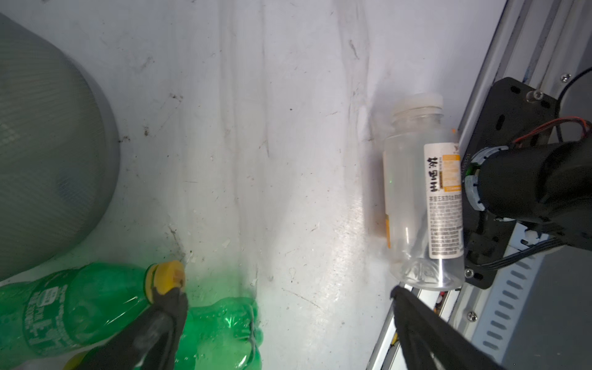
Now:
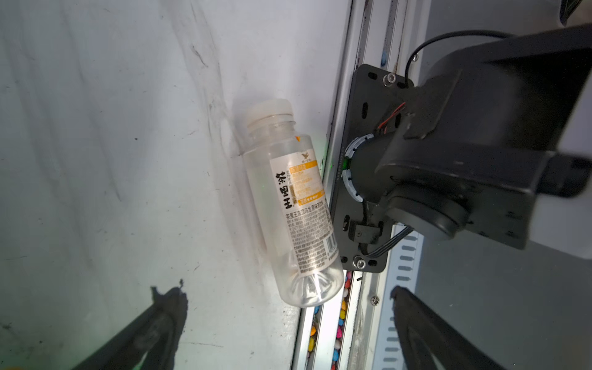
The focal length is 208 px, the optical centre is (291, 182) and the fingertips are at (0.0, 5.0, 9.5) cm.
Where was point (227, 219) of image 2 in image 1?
[347, 195]
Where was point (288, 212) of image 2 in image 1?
[432, 195]
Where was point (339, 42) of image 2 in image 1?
[482, 53]
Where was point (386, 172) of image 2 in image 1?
[578, 173]
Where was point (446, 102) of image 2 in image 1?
out of view
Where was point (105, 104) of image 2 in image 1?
[274, 77]
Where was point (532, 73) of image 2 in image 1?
out of view
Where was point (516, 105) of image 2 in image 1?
out of view
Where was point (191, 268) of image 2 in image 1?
[309, 228]
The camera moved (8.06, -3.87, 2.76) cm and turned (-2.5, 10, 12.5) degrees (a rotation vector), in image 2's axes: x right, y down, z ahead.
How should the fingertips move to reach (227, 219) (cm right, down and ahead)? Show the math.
Same point in image 1: (347, 195)
Lens distortion: small
Without the rotation = (347, 195) rotated by (2.5, -10, -12.5) degrees = (310, 178)
Parallax in x = 310 − 227 = 83 px
Pixels from centre = 310 − 291 = 19 px
Depth = (focal length × move right − pixels from centre × move ahead) / parallax = (208 × 8.06 − 19 × 2.76) / 83 = (1676.48 − 52.44) / 83 = 1624.04 / 83 = 19.6 cm
Right of the camera ≈ -6.1 cm
Down from the camera ≈ 3.3 cm
Offset = (right, down, depth) − fingertips = (-6.1, 3.3, 19.6) − (0.0, 5.0, 9.5) = (-6.1, -1.7, 10.1) cm
Is that point where the fingertips would close? no
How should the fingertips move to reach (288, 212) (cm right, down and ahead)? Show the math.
Same point in image 1: (432, 195)
Lens distortion: small
Without the rotation = (432, 195) rotated by (2.5, -10, -12.5) degrees = (383, 161)
Parallax in x = 383 − 288 = 95 px
Pixels from centre = 383 − 291 = 92 px
Depth = (focal length × move right − pixels from centre × move ahead) / parallax = (208 × 8.06 − 92 × 2.76) / 95 = (1676.48 − 253.92) / 95 = 1422.56 / 95 = 15.0 cm
Right of the camera = (x − centre x) × depth / focal length = (288 − 291) × 15.0 / 208 = -0.2 cm
Down from the camera = (y − centre y) × depth / focal length = (212 − 182) × 15.0 / 208 = 2.2 cm
Offset = (right, down, depth) − fingertips = (-0.2, 2.2, 15.0) − (0.0, 5.0, 9.5) = (-0.2, -2.8, 5.5) cm
Is that point where the fingertips would close? no
